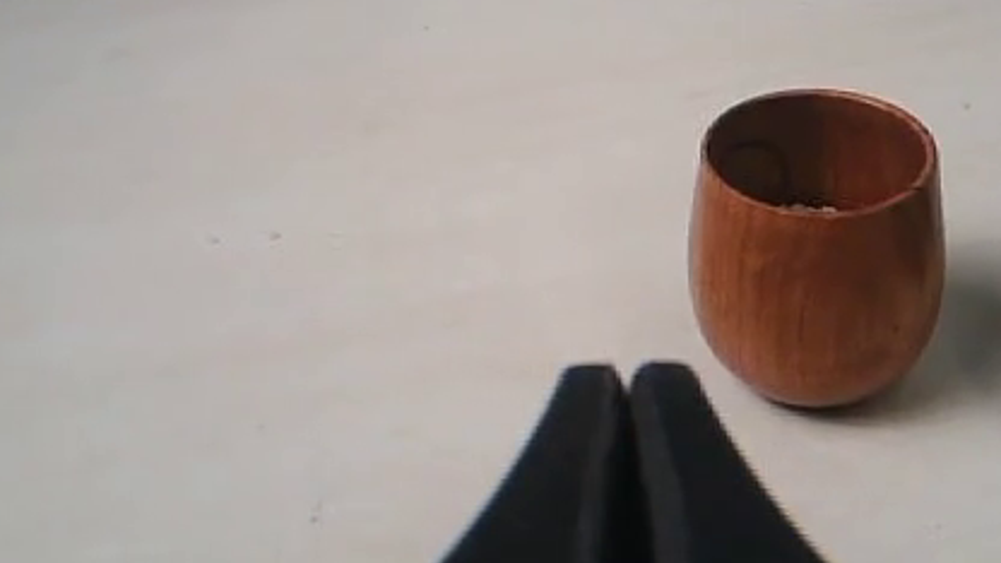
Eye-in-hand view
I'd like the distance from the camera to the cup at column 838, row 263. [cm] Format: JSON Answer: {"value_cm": 31.6}
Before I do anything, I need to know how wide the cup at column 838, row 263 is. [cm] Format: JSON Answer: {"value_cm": 7.2}
